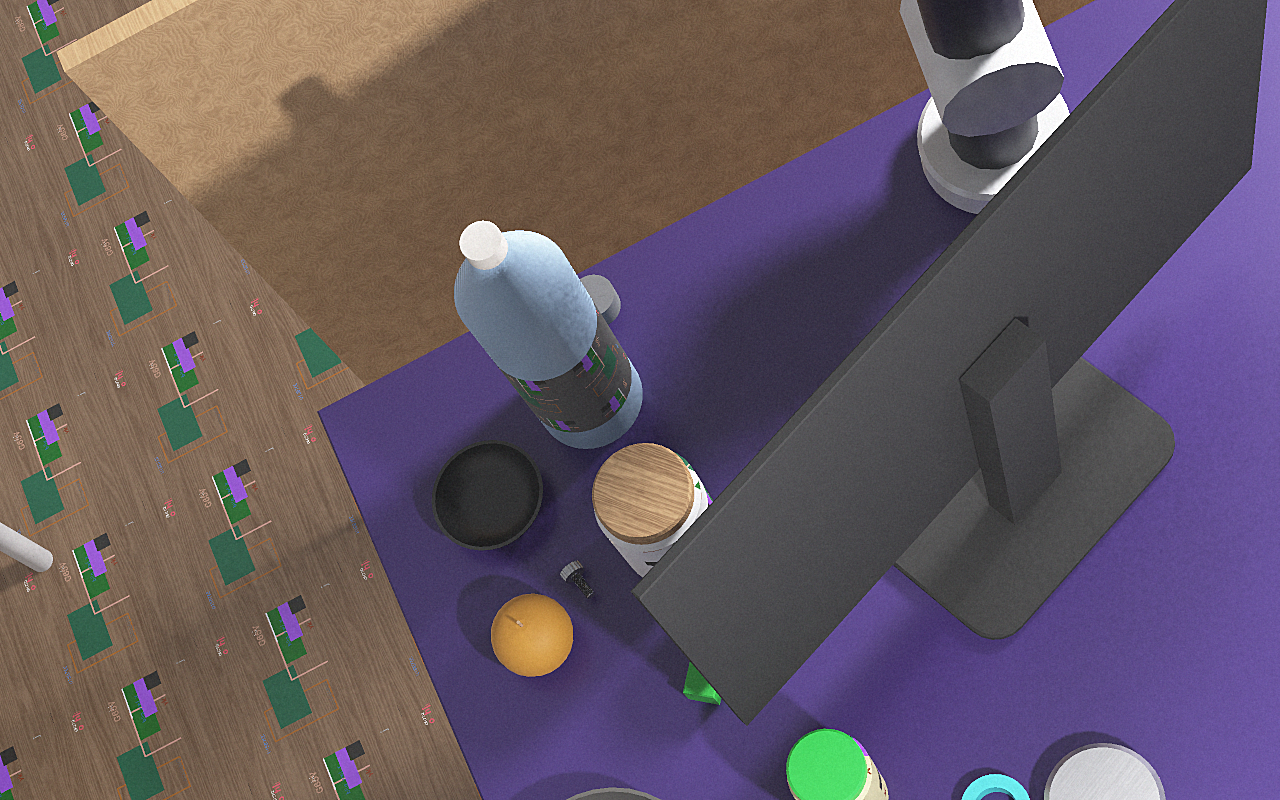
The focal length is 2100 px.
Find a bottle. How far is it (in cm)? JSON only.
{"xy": [546, 335], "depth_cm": 150.9}
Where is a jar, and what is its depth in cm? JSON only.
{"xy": [833, 769], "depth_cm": 145.2}
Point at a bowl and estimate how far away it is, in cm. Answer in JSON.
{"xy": [487, 495], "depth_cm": 171.6}
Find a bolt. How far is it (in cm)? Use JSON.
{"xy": [576, 577], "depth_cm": 166.4}
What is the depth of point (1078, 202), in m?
1.33
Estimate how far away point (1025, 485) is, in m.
1.55
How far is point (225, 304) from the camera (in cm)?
259.6
